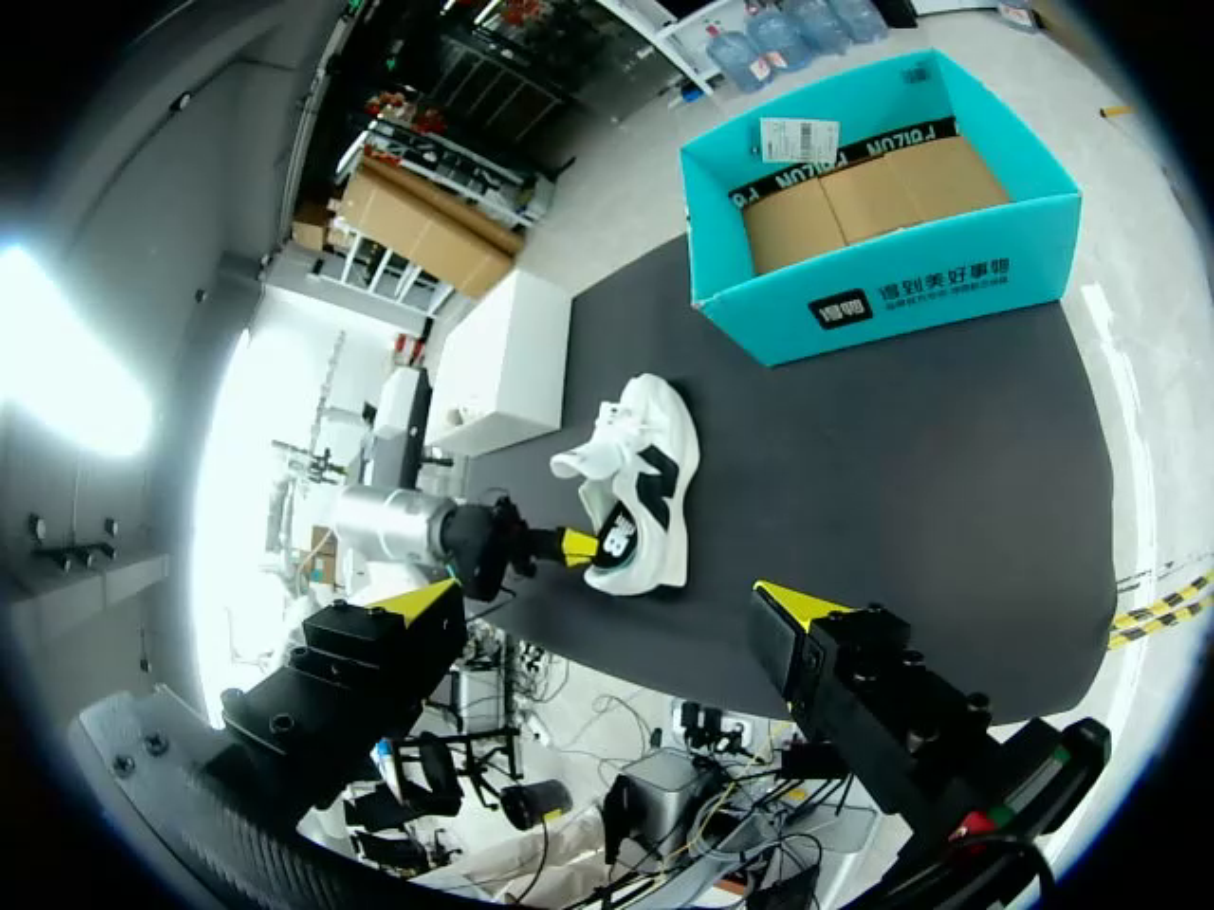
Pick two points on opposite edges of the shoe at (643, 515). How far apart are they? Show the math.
Actual size ≈ 23.8 cm
Opposite edges: (609, 403), (665, 584)
Size in the image = √((665 - 609)² + (584 - 403)²) = 189 px
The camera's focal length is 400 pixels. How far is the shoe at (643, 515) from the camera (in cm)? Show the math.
Depth = focal length × actual size / size in the image = 400 × 23.8 / 189 = 50.4 cm
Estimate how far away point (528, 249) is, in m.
3.131
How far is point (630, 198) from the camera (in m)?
2.175
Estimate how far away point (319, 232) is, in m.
3.267
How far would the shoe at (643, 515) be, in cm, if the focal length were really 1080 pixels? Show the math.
Depth = focal length × actual size / size in the image = 1080 × 23.8 / 189 = 136.0 cm
